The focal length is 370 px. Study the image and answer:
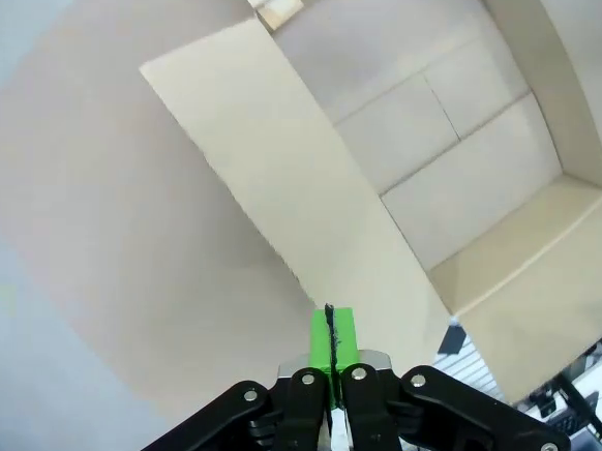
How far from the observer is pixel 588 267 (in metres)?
0.30

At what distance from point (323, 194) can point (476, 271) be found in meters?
0.23

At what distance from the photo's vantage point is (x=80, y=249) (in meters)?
0.45

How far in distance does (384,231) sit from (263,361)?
29.5 centimetres

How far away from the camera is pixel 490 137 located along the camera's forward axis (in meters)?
0.41

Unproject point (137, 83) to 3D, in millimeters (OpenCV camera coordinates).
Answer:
(-192, -167, 388)

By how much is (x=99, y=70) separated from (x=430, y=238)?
0.46m

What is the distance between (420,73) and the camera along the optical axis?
1.275 feet

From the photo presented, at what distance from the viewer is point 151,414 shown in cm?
55.4

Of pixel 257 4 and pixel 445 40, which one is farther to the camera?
pixel 445 40

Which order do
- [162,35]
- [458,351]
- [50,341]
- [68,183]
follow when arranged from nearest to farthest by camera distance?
[162,35] → [68,183] → [50,341] → [458,351]

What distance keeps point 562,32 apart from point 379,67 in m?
0.21

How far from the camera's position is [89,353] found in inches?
20.15

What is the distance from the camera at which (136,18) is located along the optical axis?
36.1 centimetres

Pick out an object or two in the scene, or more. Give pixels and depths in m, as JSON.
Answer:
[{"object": "table", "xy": [70, 177], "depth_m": 0.422}, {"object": "cardboard box", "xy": [277, 168], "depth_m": 0.263}]

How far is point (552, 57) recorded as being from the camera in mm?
305

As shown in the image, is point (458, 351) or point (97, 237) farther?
point (458, 351)

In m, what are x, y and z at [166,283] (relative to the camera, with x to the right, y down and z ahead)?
(-0.180, 0.077, 0.471)
